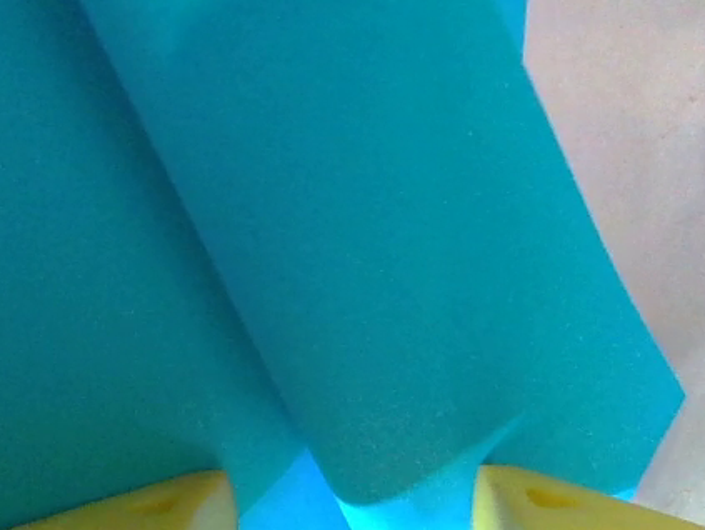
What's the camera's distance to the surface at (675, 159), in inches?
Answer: 5.9 in from the camera.
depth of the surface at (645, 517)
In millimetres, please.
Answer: 74 mm, roughly.
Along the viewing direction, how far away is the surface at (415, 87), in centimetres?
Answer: Maybe 8.0 cm.
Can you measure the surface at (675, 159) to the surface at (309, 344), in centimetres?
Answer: 10.8 cm or so.
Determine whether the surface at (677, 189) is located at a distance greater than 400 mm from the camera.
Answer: no
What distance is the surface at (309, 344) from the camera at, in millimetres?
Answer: The camera is 83 mm from the surface at (309, 344).
